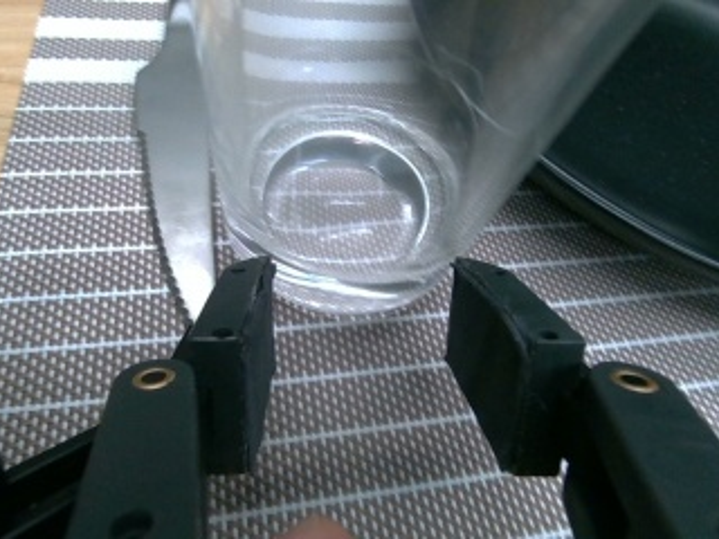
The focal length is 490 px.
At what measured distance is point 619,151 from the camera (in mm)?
159

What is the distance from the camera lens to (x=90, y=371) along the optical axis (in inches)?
3.92

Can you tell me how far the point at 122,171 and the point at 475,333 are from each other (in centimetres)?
10.1

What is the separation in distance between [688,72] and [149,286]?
8.04 inches

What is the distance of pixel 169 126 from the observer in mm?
140

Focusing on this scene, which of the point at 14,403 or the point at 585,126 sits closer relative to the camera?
the point at 14,403

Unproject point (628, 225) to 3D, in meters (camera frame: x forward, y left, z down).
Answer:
(0.116, -0.061, -0.010)

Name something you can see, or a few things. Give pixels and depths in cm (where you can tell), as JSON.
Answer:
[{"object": "mat", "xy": [66, 295], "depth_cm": 10.7}, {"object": "knife", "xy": [178, 183], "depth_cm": 13.0}, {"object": "glass", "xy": [378, 147]}]

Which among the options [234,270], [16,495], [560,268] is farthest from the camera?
[560,268]

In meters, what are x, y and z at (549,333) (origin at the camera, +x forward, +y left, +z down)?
(0.073, -0.027, 0.009)

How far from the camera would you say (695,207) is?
151 mm

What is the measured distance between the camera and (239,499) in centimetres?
9.4

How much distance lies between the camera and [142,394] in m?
0.061

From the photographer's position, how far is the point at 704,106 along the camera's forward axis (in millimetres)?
182

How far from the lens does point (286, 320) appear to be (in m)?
0.113

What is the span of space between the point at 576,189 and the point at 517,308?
52 mm

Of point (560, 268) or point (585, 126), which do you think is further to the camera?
point (585, 126)
